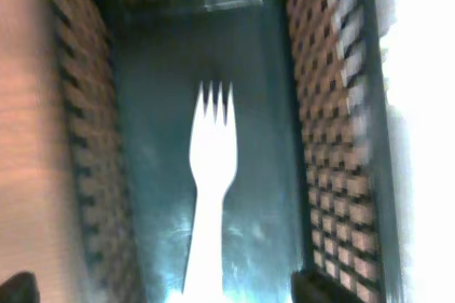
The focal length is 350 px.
Would you say the white plastic fork near [212, 134] is left or right of the gripper?
A) right
B) left
Answer:
A)
What's the approach distance from the fingertips to the white plastic fork near [212, 134]?
A) 0.012 m
B) 0.057 m
C) 0.122 m
D) 0.026 m
Answer:
C)
